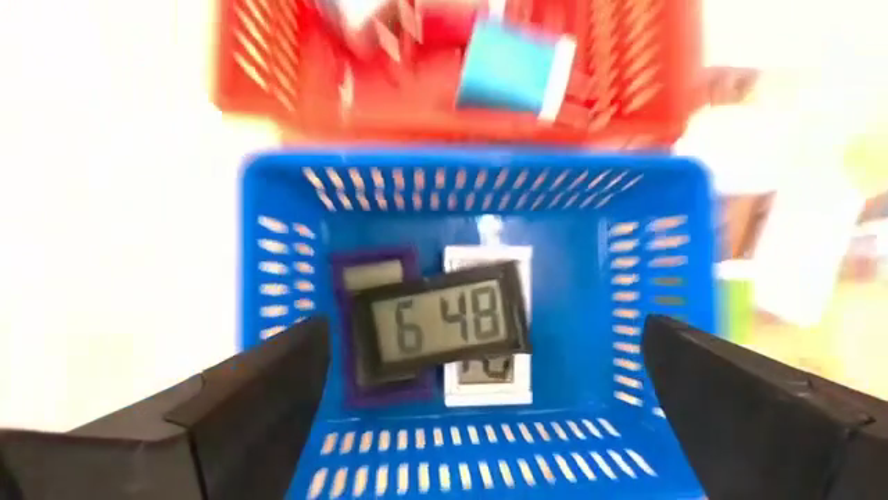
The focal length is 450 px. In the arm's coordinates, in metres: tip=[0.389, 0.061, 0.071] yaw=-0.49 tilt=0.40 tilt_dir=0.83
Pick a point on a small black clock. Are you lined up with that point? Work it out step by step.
Small black clock: pixel (443, 329)
Spot straight below the gripper: (460, 311)
Gap right in the picture ≈ -0.006 m
Gap up in the picture ≈ -0.006 m
Picture right, in the arm's axes = (cos(yaw), sin(yaw)) = (cos(-0.49), sin(-0.49)) = (0.882, -0.471)
Picture up, in the arm's axes = (-sin(yaw), cos(yaw)) = (0.471, 0.882)
Move = gap right × picture right + gap up × picture up = -0.006 × (0.882, -0.471) + (-0.006) × (0.471, 0.882) = (-0.008, -0.002) m
Target = tip + move = (0.389, 0.061) + (-0.008, -0.002) = (0.381, 0.059) m
Distance to move = √((-0.008)² + (-0.002)²) = 0.008 m
Lined up (within 0.02 m)? 0.008 < 0.02, so yes
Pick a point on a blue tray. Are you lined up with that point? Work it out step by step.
Blue tray: pixel (666, 264)
Spot straight below the gripper: (460, 311)
Gap right in the picture ≈ 0.078 m
Gap up in the picture ≈ 0.017 m
Picture right, in the arm's axes = (cos(yaw), sin(yaw)) = (cos(-0.49), sin(-0.49)) = (0.882, -0.471)
Picture up, in the arm's axes = (-sin(yaw), cos(yaw)) = (0.471, 0.882)
Move = gap right × picture right + gap up × picture up = 0.078 × (0.882, -0.471) + 0.017 × (0.471, 0.882) = (0.077, -0.022) m
Target = tip + move = (0.389, 0.061) + (0.077, -0.022) = (0.466, 0.039) m
Distance to move = √(0.077² + (-0.022)²) = 0.080 m
Lined up (within 0.02 m)? 0.080 ≥ 0.02, so no
